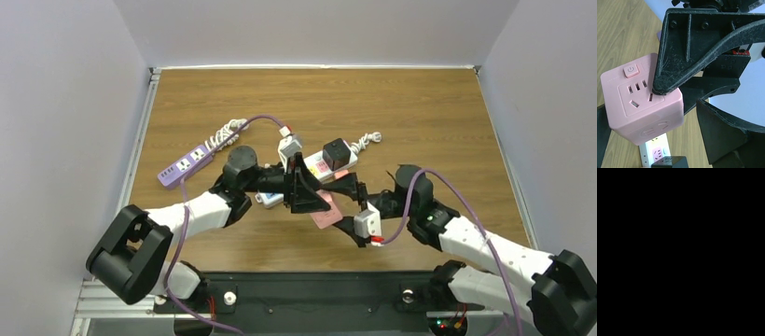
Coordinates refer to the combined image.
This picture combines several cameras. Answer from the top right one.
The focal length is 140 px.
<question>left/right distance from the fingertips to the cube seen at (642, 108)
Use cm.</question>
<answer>Left: 0.8 cm.</answer>
